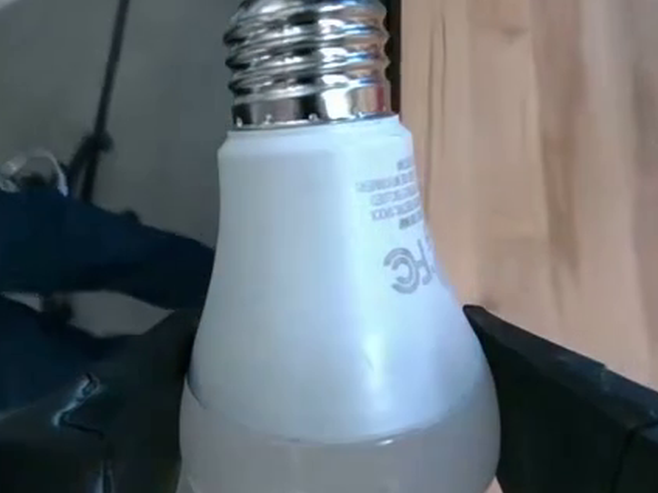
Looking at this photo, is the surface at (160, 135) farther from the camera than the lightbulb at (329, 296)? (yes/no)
Yes

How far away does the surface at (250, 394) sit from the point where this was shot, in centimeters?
7.3

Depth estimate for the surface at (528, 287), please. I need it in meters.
0.326

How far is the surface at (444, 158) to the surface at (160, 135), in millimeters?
1539

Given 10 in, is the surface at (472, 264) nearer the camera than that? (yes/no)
No

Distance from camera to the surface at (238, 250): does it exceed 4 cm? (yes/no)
Yes

